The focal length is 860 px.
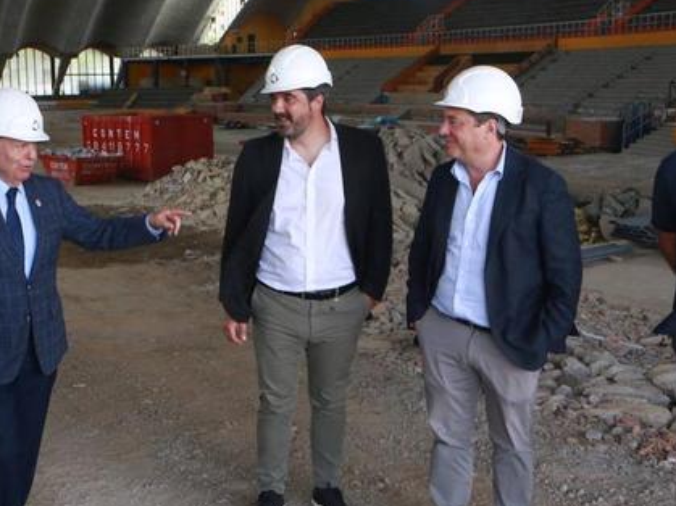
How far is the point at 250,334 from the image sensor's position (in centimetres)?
758

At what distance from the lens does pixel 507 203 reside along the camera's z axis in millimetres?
3428

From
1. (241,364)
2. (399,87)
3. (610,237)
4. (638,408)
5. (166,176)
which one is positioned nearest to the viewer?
(638,408)

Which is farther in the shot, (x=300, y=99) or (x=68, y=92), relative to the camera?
(x=68, y=92)

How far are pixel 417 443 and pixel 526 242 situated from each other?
2.07m

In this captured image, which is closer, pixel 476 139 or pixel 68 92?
pixel 476 139

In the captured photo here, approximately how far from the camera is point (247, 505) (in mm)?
4259

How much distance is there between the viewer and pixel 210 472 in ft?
15.2

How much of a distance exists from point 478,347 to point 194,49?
177ft

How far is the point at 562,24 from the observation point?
39795 millimetres

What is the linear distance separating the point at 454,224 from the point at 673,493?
198cm

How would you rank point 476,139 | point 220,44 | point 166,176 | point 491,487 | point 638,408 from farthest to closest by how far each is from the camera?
point 220,44, point 166,176, point 638,408, point 491,487, point 476,139

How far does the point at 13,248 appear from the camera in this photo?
10.6 feet

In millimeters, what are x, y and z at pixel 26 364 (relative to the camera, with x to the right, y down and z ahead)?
(-1249, 453, 3358)

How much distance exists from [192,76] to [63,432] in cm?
5311

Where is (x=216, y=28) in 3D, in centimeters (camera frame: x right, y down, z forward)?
(-852, -1588, 5965)

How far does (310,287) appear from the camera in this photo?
373 cm

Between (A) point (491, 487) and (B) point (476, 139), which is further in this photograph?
(A) point (491, 487)

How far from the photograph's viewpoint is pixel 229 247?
3.84 metres

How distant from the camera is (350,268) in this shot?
12.5 feet

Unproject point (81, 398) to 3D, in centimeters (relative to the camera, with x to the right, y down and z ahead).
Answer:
(-179, 102, 588)

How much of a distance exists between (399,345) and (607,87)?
89.0 ft

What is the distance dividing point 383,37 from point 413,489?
4563 centimetres
